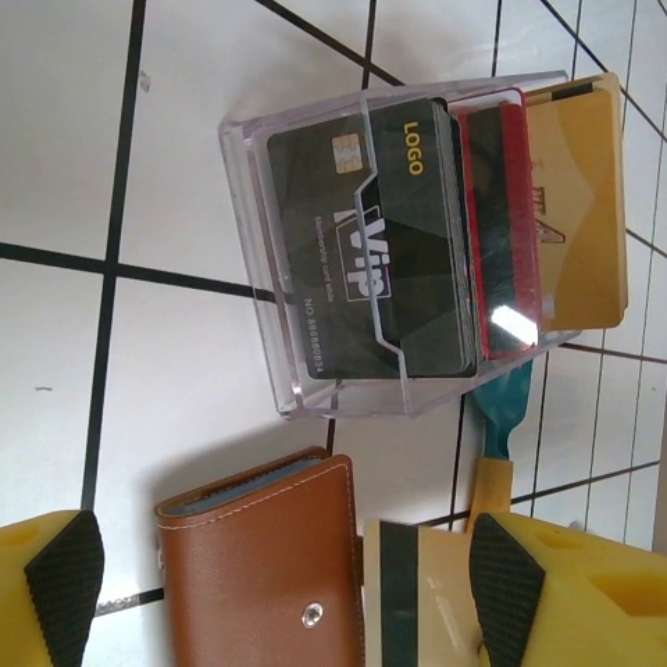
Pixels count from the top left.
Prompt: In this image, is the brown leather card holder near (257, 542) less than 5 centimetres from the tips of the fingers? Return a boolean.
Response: False

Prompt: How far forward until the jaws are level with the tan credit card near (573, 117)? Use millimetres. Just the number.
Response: 140

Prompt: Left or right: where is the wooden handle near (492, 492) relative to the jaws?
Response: right

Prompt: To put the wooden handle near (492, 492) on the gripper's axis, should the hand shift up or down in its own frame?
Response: down

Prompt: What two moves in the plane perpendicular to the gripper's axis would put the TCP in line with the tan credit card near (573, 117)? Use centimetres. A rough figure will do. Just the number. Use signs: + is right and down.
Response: (+10, -6)

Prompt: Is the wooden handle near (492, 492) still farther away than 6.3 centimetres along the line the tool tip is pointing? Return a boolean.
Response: True

